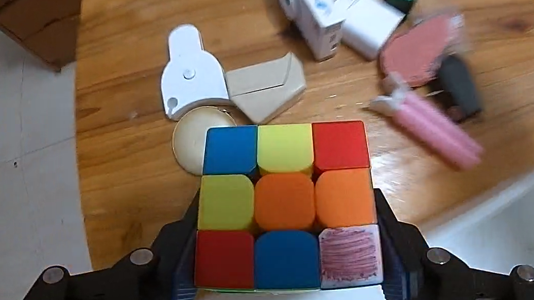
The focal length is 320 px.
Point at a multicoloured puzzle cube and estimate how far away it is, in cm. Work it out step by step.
Location: (285, 200)
Opposite edges: (198, 211), (374, 203)
Size in pixels = √((374 - 198)² + (211 - 203)²) = 176 px
Actual size ≈ 5.2 cm
Depth = focal length · actual size / size in pixels = 320 · 5.2 / 176 = 9.5 cm
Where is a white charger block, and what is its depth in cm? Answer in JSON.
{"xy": [371, 19], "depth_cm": 25.7}
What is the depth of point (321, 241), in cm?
8.2
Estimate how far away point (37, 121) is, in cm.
94.8
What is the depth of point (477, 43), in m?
0.284
